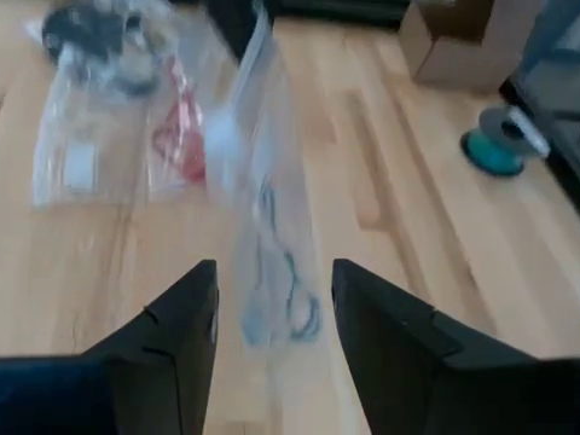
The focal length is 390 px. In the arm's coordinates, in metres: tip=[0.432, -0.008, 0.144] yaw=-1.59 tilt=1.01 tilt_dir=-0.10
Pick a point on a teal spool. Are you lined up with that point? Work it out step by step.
Teal spool: pixel (491, 157)
Going straight down, the gripper lands at: (230, 402)
Offset right in the picture ≈ 0.248 m
Offset up in the picture ≈ 0.222 m
Picture right, in the arm's axes = (cos(yaw), sin(yaw)) = (cos(-1.59), sin(-1.59)) = (-0.019, -1.000)
Picture up, in the arm's axes = (-sin(yaw), cos(yaw)) = (1.000, -0.019)
Move = offset right × picture right + offset up × picture up = 0.248 × (-0.019, -1.000) + 0.222 × (1.000, -0.019) = (0.217, -0.252) m
New position = tip + move = (0.432, -0.008) + (0.217, -0.252) = (0.649, -0.260) m
Length of the move = √(0.217² + (-0.252)²) = 0.333 m
Lined up (within 0.02 m)? 0.333 ≥ 0.02, so no
